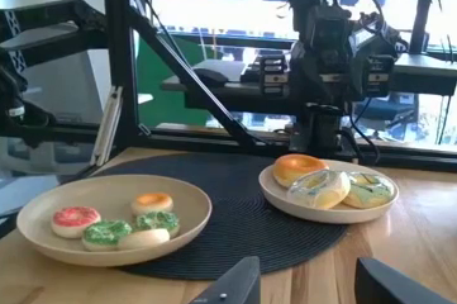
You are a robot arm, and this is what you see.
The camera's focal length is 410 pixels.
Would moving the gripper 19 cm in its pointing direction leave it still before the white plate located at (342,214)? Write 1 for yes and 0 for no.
1
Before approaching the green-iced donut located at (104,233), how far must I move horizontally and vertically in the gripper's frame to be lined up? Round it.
Move 18 cm left and 11 cm down.
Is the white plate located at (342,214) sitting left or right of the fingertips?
Right, that's it.
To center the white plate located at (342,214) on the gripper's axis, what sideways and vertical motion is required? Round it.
Move the gripper 7 cm right and 13 cm down.
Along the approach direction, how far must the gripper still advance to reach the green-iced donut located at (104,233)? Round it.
27 cm from the fingertips.
